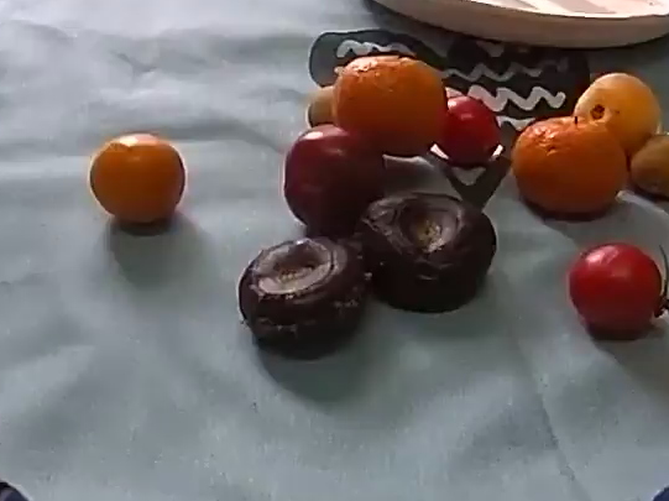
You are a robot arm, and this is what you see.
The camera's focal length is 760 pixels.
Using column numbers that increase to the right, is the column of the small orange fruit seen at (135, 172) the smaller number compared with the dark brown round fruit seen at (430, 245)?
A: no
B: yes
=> B: yes
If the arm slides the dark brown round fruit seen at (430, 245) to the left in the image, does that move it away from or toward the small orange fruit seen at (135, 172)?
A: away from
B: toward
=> B: toward
